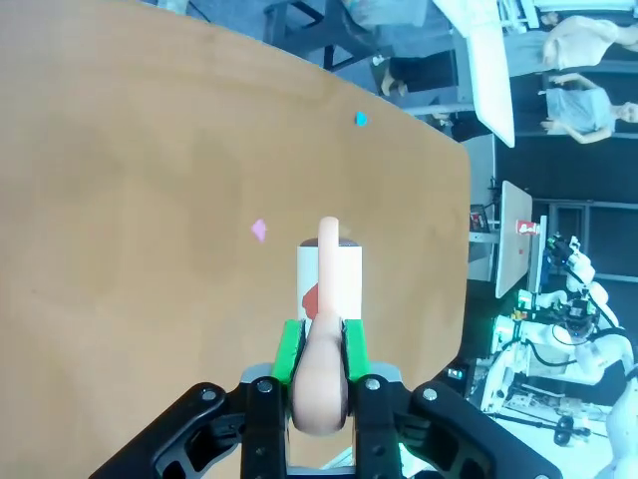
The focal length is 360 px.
Depth difference? point x=281, y=171 vs. point x=214, y=71. [m] Leave out the unit.
=> 0.081
Need to know the nearer one: point x=284, y=135 or point x=474, y=207.
=> point x=284, y=135
Along the viewing direction, how far away is point x=621, y=180? [m] Leave out the unit.
=> 3.139
